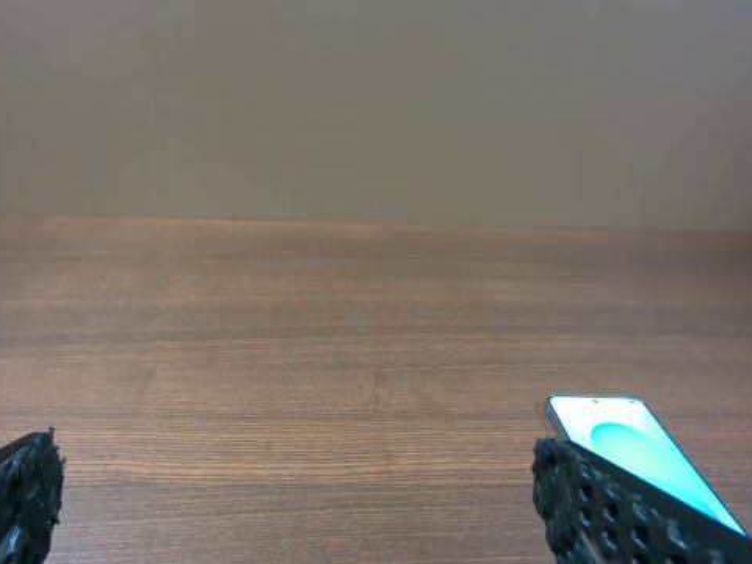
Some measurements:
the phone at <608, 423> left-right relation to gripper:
right
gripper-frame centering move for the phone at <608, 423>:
right by 20 cm, down by 16 cm
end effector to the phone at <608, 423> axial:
20 cm
